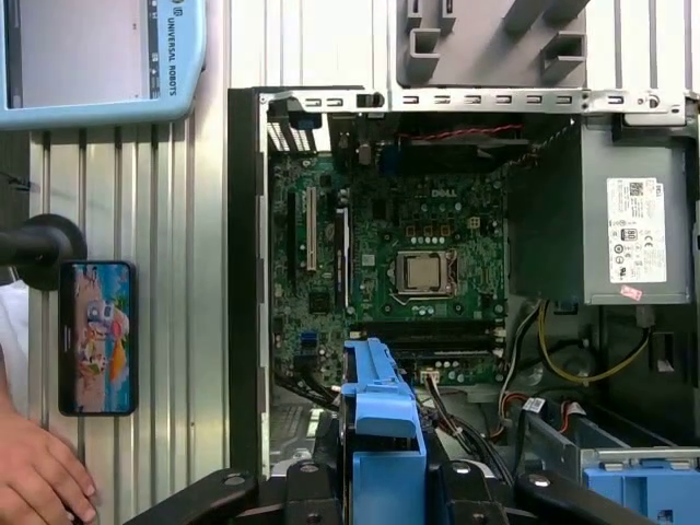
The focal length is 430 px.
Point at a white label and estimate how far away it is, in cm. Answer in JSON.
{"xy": [636, 199], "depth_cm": 31.9}
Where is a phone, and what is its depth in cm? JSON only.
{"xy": [98, 319], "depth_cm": 45.5}
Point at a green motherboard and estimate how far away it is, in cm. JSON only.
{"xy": [397, 252], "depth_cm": 45.5}
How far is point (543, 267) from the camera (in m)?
0.39
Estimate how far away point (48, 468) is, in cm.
43.5
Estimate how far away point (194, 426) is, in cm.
46.8
